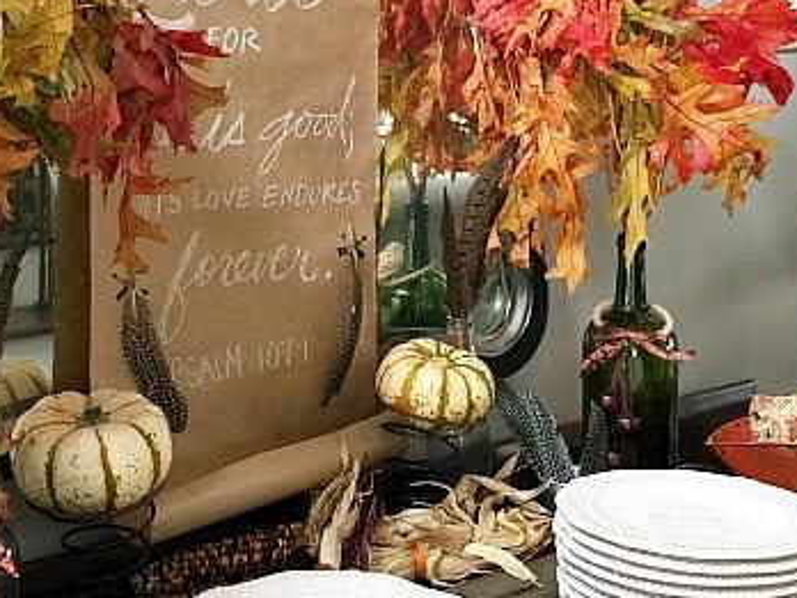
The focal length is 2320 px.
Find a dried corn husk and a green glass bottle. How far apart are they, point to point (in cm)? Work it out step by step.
Dried corn husk: pixel (431, 528), depth ≈ 187.8 cm
Green glass bottle: pixel (630, 372), depth ≈ 204.7 cm
Offset in the image plane ≈ 21.5 cm
Depth offset = 204.7 − 187.8 = 16.9 cm
Total distance = √(offset in the image plane² + depth offset²) = √(21.5² + 16.9²) = 27.3 cm
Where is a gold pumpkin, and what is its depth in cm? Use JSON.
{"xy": [90, 452], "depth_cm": 168.3}
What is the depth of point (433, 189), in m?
2.057
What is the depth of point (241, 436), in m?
1.905
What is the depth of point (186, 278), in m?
1.864
